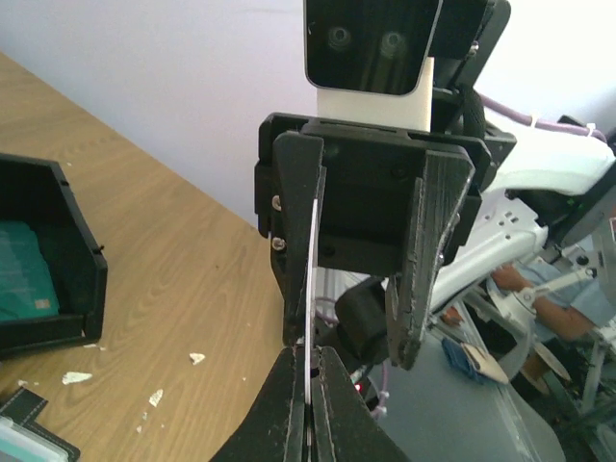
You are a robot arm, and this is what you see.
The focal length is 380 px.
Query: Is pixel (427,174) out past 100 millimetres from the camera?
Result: yes
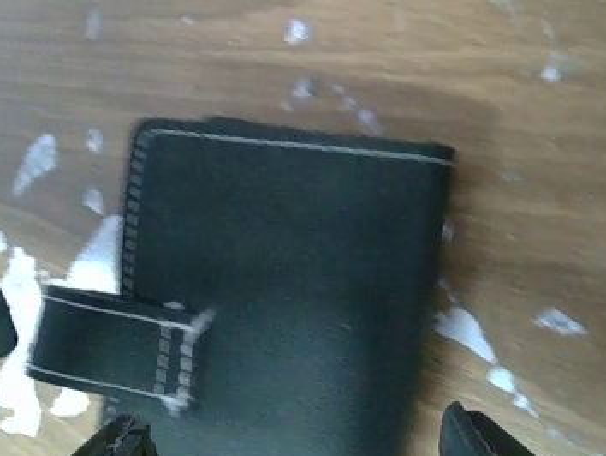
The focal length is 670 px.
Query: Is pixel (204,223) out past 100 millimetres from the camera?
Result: yes
